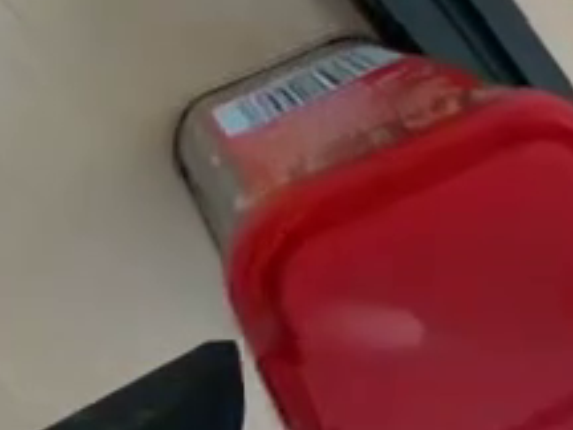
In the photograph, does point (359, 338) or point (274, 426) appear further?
point (274, 426)

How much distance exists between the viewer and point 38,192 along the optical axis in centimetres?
16.9

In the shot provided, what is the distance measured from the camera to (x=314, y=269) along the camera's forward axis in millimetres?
94

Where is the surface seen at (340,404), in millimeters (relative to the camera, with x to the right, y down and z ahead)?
(7, 22, 99)

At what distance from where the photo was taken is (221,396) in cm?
9.8

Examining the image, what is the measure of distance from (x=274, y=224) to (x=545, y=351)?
0.122 feet

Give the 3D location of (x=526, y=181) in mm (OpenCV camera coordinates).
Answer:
(28, -4, 96)

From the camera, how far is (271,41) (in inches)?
6.67

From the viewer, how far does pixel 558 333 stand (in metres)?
0.102

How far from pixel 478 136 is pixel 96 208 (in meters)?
0.095

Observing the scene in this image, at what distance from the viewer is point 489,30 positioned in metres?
0.157

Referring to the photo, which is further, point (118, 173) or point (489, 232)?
point (118, 173)

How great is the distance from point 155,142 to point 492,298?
0.089m

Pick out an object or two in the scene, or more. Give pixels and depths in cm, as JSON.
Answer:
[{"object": "black frame rail", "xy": [481, 25], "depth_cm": 15.7}, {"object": "red-lidded spice box", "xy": [436, 341], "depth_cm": 9.9}]

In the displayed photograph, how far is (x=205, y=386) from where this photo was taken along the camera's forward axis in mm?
93

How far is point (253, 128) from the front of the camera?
0.429 feet

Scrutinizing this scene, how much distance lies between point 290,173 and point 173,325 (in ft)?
0.282

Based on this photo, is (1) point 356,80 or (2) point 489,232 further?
(1) point 356,80
